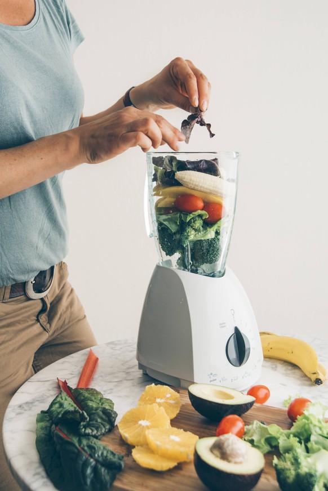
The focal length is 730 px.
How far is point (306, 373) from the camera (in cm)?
121.6
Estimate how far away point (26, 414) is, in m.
1.095
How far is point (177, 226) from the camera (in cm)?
116.3
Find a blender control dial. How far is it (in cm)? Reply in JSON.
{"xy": [238, 348], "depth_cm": 115.8}
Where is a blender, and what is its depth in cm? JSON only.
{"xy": [195, 276], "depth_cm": 114.3}
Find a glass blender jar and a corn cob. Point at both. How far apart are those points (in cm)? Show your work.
Glass blender jar: pixel (193, 208), depth ≈ 112.8 cm
Corn cob: pixel (205, 183), depth ≈ 113.1 cm
Offset in the image plane ≈ 4.4 cm
Depth offset = 113.1 − 112.8 = 0.3 cm
Straight-line distance = √(offset in the image plane² + depth offset²) = √(4.4² + 0.3²) = 4.4 cm
